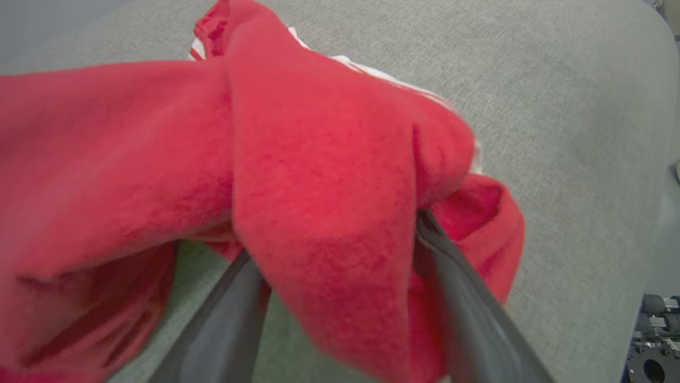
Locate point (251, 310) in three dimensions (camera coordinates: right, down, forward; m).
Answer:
(-0.023, 0.033, 0.066)

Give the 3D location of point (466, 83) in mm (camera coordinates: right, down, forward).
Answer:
(90, -70, 181)

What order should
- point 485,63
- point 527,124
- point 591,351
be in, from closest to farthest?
point 591,351
point 527,124
point 485,63

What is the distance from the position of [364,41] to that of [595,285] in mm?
207

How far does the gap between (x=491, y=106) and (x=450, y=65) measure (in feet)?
0.14

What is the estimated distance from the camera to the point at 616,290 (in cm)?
12.4

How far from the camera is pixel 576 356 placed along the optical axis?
0.360 feet

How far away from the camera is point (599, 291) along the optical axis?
0.12m

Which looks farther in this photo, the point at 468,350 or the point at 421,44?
the point at 421,44

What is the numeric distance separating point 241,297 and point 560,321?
14.4 centimetres

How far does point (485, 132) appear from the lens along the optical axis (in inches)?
6.41

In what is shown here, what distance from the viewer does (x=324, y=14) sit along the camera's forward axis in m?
0.21

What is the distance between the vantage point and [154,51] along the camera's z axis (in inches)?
6.77

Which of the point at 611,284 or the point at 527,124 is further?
the point at 527,124

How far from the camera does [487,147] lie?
0.16 m

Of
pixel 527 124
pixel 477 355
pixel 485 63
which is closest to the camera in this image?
pixel 477 355

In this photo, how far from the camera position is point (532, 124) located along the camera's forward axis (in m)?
0.17

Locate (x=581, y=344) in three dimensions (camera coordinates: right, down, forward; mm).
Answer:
(112, 75, 112)

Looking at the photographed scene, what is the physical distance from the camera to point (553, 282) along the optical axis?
125mm

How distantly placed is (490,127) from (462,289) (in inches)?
5.27

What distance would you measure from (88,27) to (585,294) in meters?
0.37

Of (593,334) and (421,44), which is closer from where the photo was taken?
(593,334)

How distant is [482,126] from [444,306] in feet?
0.44
